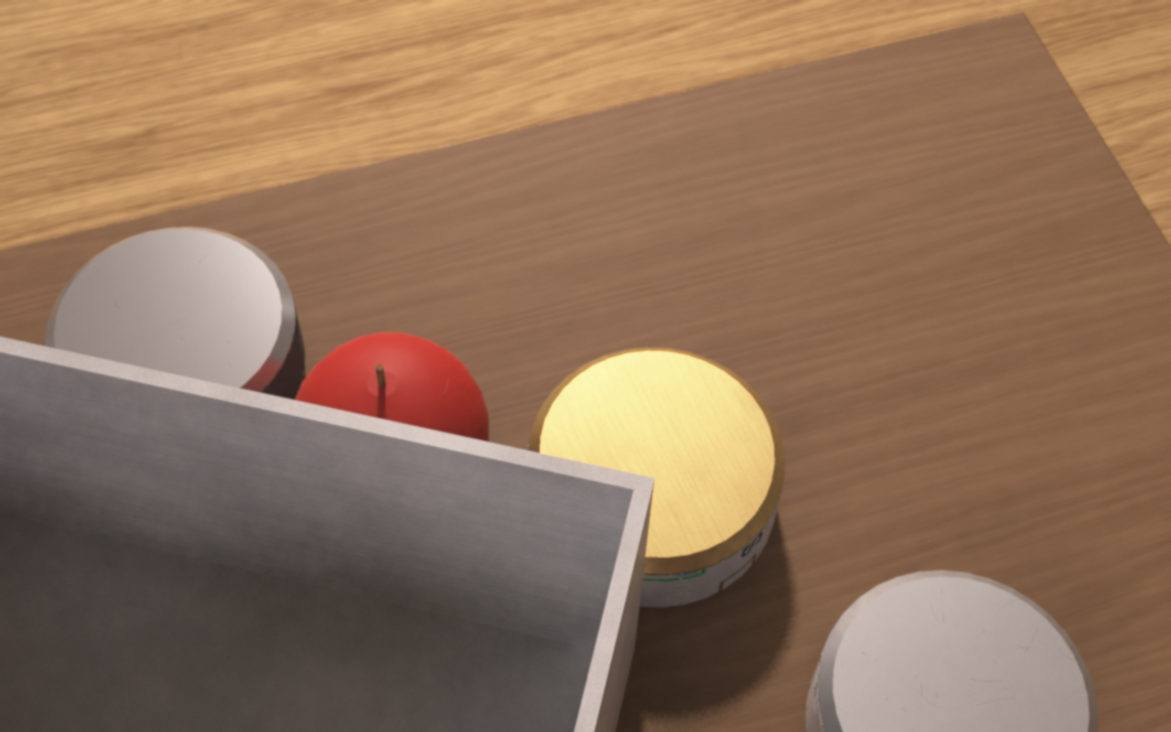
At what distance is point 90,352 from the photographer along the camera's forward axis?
0.537 m

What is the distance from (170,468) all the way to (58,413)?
0.036m

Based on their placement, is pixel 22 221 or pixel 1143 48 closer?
pixel 22 221

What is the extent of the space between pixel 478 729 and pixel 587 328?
0.518ft

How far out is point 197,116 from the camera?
157.3 cm

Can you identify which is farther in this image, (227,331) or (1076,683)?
(227,331)

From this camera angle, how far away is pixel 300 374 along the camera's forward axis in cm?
56.5

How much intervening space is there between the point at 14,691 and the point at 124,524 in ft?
0.204

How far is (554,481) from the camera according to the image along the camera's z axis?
42.5cm

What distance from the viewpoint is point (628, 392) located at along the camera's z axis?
53.3 centimetres

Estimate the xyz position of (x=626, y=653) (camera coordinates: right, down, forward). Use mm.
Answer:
(12, 85, 470)

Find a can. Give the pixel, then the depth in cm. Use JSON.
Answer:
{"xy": [687, 454], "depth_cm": 52.1}

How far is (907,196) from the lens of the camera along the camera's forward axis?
624mm

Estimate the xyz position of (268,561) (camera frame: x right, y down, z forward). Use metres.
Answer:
(-0.104, 0.064, 0.520)

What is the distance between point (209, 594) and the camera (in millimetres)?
527

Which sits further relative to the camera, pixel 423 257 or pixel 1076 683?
pixel 423 257

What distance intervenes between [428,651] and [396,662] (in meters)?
0.011

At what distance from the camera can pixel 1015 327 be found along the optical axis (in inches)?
23.31
